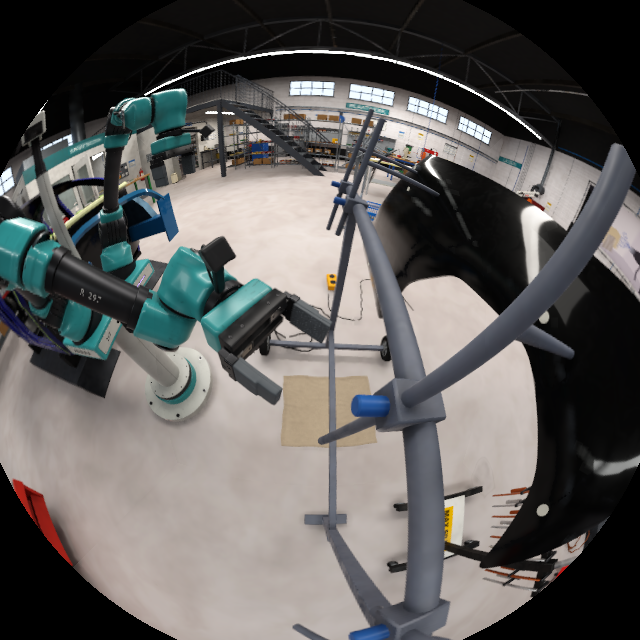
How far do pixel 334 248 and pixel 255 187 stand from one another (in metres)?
3.142

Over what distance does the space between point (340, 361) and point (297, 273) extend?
0.979 meters

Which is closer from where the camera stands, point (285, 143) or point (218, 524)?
point (218, 524)

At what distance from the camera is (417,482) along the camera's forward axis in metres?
0.149

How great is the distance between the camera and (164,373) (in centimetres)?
93.1

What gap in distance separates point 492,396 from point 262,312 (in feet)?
6.226

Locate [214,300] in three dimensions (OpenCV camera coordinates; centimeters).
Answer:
(-11.7, -2.2, 21.4)

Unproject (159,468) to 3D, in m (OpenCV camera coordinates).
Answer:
(-0.966, 0.894, 0.780)

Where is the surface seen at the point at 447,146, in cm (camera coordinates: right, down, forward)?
(625.3, -850.9, 648.2)

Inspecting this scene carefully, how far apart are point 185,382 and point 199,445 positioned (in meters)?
0.388

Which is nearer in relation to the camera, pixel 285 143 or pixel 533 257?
pixel 533 257

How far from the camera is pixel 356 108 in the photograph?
598.7 centimetres

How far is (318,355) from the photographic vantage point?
141.7 centimetres

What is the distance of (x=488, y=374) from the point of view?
54.02 inches

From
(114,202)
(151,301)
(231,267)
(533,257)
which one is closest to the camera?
(151,301)

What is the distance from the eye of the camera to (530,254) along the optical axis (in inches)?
9.71

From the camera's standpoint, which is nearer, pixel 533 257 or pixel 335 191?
pixel 533 257

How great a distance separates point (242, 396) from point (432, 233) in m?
1.269

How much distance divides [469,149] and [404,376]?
1288.3 cm

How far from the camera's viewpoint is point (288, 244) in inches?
90.52

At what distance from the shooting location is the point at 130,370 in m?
1.143

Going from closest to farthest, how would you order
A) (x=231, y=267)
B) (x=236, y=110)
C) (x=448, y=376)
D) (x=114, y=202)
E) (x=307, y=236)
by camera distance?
(x=448, y=376) < (x=114, y=202) < (x=231, y=267) < (x=307, y=236) < (x=236, y=110)

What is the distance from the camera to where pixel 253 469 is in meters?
0.908
